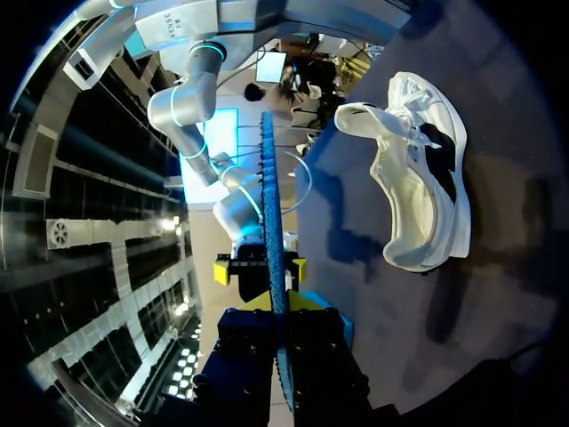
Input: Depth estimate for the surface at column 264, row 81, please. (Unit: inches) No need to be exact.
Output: roughly 84 in
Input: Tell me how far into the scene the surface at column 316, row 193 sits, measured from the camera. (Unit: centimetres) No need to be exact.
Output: roughly 78 cm
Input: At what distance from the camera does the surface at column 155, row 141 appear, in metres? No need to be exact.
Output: roughly 4.76 m
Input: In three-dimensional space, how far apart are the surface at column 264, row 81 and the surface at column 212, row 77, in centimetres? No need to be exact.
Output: roughly 234 cm
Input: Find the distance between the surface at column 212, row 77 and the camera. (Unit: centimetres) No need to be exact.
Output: roughly 37 cm
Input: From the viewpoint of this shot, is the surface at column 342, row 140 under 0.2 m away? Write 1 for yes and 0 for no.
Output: 0
